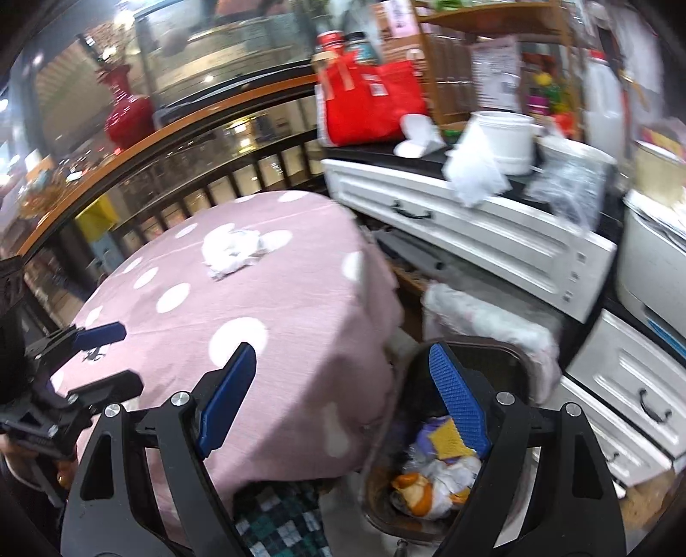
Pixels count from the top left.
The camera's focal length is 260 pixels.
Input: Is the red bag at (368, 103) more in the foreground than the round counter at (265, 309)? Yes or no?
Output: No.
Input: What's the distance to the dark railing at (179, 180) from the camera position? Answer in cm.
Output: 107.6 cm.
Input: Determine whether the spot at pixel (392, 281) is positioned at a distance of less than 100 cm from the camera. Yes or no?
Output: Yes.
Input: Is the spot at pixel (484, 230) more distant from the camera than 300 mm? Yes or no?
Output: Yes.
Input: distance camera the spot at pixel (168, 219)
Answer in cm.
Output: 108.5 cm.
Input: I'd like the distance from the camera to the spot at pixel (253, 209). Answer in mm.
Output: 561 mm.
